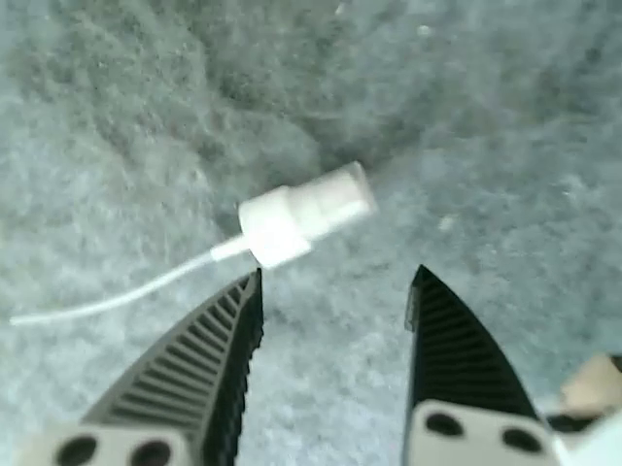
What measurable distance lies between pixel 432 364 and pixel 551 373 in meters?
0.133

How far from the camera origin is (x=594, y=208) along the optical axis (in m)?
0.154

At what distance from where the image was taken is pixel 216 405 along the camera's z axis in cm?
8.3

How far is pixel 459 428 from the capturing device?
75mm

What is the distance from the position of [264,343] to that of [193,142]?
82 millimetres

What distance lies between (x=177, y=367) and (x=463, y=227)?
0.107 meters

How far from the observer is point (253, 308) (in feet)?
0.384

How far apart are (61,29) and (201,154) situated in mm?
51

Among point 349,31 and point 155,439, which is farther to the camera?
point 349,31

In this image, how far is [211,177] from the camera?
0.142 m

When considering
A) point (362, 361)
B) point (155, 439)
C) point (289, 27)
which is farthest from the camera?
point (362, 361)

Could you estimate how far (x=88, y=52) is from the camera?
0.127 m

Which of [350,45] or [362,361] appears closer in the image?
[350,45]

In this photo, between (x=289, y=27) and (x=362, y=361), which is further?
(x=362, y=361)

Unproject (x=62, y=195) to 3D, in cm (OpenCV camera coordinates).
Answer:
(-7.8, -1.1, 14.5)

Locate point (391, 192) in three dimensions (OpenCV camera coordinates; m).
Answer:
(0.030, -0.012, 0.147)

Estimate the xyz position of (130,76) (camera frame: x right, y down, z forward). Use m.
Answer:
(-0.050, -0.045, 0.129)

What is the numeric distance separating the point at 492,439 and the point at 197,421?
49 millimetres

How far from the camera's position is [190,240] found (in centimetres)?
15.1

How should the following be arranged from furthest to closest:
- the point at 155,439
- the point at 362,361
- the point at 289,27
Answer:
1. the point at 362,361
2. the point at 289,27
3. the point at 155,439

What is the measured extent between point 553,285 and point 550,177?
0.150 ft

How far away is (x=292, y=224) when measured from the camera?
0.131m

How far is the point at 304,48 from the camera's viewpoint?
5.01 inches
